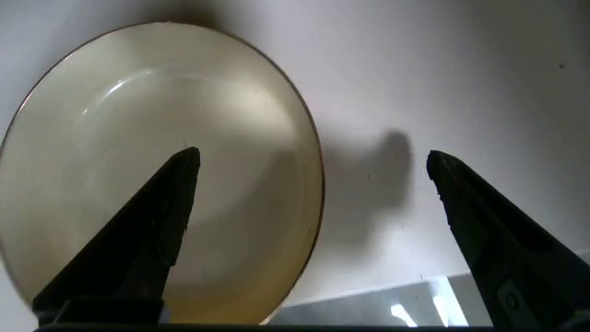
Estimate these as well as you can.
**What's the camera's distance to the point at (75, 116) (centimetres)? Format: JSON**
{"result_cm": 16.5}

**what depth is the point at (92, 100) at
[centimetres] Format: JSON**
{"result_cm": 16.6}

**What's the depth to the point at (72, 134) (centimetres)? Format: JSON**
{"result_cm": 16.5}

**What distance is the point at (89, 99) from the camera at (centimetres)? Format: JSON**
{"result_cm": 16.5}

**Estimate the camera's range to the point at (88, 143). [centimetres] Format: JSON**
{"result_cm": 16.6}

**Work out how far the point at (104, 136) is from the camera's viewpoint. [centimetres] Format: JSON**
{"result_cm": 16.7}

